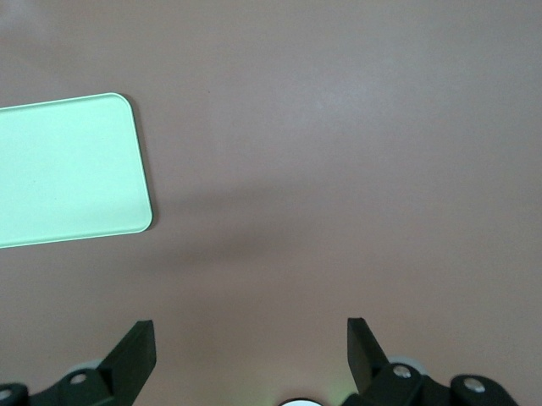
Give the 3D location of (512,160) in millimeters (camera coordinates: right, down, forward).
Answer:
(437, -80, 591)

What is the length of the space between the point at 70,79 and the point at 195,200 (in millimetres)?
318

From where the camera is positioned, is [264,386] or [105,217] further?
[264,386]

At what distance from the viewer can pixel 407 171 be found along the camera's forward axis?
23.78 inches

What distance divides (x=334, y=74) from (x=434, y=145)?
0.224 m

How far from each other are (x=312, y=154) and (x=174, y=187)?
0.882 ft

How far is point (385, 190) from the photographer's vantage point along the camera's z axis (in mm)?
613

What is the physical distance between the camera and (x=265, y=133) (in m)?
0.602

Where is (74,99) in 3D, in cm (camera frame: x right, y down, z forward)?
(-36.9, -19.5, 60.2)

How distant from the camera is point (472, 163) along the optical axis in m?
0.596

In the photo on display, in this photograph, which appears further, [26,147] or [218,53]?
[26,147]

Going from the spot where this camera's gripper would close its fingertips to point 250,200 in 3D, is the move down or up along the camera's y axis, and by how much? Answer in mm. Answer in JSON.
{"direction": "up", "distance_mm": 68}

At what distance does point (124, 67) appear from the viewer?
1.933 ft

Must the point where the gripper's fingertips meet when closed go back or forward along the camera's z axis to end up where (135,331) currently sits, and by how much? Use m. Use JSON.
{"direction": "back", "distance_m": 0.027}

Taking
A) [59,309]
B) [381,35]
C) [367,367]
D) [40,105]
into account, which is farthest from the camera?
[59,309]

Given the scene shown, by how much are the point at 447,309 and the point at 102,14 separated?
0.856 m

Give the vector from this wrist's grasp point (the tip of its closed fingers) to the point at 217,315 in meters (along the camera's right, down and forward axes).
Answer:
(-0.106, 0.171, 0.518)

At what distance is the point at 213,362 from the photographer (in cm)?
70.4

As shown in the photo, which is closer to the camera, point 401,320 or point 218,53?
point 218,53

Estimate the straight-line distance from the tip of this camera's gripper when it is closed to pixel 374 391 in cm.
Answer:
8.0

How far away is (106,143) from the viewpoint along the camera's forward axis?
0.616 metres

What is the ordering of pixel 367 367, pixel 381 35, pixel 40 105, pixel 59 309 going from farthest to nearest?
1. pixel 59 309
2. pixel 40 105
3. pixel 381 35
4. pixel 367 367

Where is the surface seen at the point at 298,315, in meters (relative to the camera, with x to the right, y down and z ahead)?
(0.052, 0.230, 0.673)

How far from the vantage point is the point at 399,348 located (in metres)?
0.678

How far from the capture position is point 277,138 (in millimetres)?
603

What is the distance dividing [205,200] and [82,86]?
307mm

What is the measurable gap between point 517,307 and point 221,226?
2.009 feet
